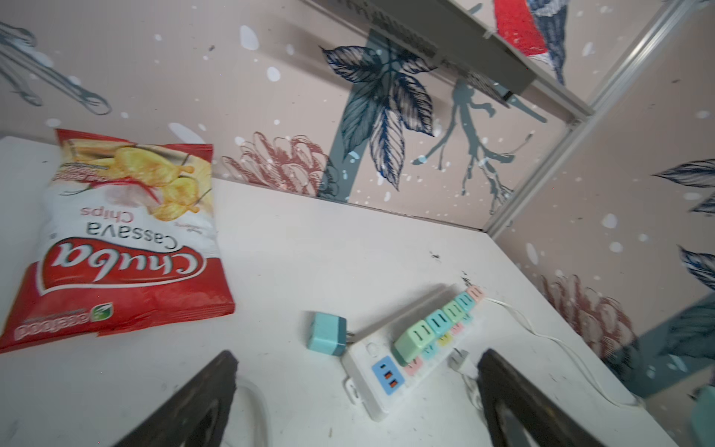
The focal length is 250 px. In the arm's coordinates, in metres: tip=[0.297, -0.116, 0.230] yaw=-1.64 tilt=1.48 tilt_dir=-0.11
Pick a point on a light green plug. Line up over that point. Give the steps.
Light green plug: pixel (418, 336)
Where the gripper would land: below the picture
Offset right in the picture: about 0.150 m
Offset up in the picture: about 0.139 m
Picture right, in the arm's axes = (cos(yaw), sin(yaw)) = (cos(-1.64), sin(-1.64)) = (-0.069, -0.998)
Picture up, in the arm's axes = (-sin(yaw), cos(yaw)) = (0.998, -0.069)
Move = offset right * picture right + offset up * picture up = 0.150 * (-0.069, -0.998) + 0.139 * (0.998, -0.069) = (0.128, -0.159) m
Target = tip + move = (0.297, -0.116) + (0.128, -0.159) = (0.425, -0.275) m
Length of the move = sqrt(0.128^2 + (-0.159)^2) = 0.204 m
Lined up already (within 0.02 m)? 0.204 >= 0.02, so no
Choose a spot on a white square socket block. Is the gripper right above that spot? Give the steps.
White square socket block: pixel (371, 349)
Where the gripper would land: below the picture
Offset right in the picture: about 0.104 m
Offset up in the picture: about 0.136 m
Picture right, in the arm's axes = (cos(yaw), sin(yaw)) = (cos(-1.64), sin(-1.64)) = (-0.069, -0.998)
Picture up, in the arm's axes = (-sin(yaw), cos(yaw)) = (0.998, -0.069)
Move = offset right * picture right + offset up * picture up = 0.104 * (-0.069, -0.998) + 0.136 * (0.998, -0.069) = (0.129, -0.113) m
Target = tip + move = (0.297, -0.116) + (0.129, -0.113) = (0.426, -0.229) m
Length of the move = sqrt(0.129^2 + (-0.113)^2) = 0.171 m
Lined up (within 0.02 m)? 0.171 >= 0.02, so no
